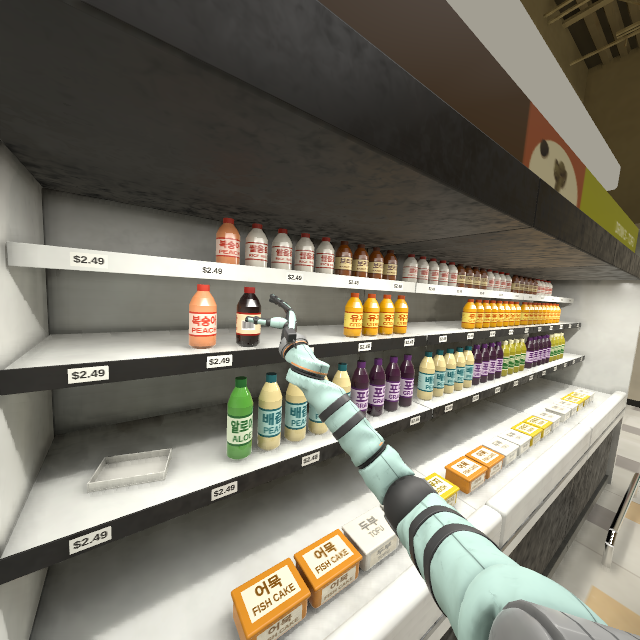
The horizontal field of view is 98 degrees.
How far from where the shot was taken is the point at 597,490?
223.3cm

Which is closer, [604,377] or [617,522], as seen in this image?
[617,522]

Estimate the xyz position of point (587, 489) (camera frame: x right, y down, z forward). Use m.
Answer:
(1.964, 1.244, 2.019)

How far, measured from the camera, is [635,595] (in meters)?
1.511

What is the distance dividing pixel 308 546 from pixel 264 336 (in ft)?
2.017

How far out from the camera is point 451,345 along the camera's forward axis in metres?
2.036

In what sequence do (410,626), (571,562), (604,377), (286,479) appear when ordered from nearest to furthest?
(410,626) → (286,479) → (571,562) → (604,377)

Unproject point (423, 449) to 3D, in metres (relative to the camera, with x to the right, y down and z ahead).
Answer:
(0.522, 0.653, 1.386)

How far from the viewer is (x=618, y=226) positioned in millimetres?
1831

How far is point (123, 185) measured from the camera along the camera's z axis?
2.258 ft

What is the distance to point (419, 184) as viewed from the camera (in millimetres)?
578

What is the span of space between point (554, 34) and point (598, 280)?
3988 millimetres

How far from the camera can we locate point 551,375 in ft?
9.054

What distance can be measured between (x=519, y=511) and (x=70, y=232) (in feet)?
5.751

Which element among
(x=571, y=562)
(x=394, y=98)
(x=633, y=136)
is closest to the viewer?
(x=394, y=98)

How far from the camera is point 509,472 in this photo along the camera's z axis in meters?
1.240

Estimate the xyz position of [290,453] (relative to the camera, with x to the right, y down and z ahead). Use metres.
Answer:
(-0.084, 0.381, 0.785)

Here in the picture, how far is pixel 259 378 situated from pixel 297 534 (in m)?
0.556

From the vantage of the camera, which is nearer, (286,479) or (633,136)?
(286,479)

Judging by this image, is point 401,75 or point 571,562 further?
point 571,562

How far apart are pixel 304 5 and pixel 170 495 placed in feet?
2.904

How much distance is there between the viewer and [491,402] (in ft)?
6.802

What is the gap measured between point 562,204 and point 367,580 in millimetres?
1353
